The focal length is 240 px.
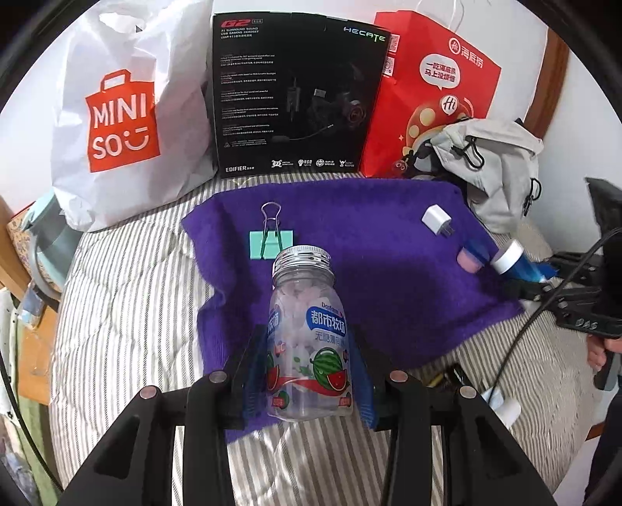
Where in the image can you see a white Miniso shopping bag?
(129, 113)

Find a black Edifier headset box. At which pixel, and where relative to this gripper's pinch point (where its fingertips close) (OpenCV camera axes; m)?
[295,98], offset (-0.014, -0.243, 0.104)

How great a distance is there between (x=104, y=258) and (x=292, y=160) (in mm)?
283

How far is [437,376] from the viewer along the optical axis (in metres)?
0.170

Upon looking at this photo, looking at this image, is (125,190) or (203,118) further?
(203,118)

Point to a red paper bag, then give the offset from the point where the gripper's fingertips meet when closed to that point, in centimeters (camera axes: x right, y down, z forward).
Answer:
(431, 89), offset (16.9, -27.9, 9.0)

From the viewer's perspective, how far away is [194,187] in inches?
10.89

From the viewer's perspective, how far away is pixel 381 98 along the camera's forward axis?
0.804 ft

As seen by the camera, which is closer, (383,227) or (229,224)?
(229,224)

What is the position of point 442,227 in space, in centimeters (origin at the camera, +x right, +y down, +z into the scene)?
(17.3, -5.5, 26.8)

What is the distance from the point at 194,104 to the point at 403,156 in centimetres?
29.2

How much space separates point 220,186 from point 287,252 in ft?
0.765

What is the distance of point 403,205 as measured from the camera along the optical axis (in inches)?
11.71

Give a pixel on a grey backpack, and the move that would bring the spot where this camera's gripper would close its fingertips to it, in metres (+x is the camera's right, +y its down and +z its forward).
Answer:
(494,164), offset (0.272, -0.188, 0.111)

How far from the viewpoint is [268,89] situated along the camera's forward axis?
0.717 feet

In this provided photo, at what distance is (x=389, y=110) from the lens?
0.254 metres

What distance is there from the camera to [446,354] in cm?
19.0

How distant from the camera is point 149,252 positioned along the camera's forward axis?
226mm

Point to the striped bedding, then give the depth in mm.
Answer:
[132,296], 193 mm

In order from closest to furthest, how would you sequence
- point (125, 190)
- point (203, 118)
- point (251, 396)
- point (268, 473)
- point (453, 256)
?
point (251, 396)
point (268, 473)
point (125, 190)
point (203, 118)
point (453, 256)

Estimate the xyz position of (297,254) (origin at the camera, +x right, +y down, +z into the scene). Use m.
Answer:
(-0.005, -0.008, 0.118)

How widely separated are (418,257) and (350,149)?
18.4 cm
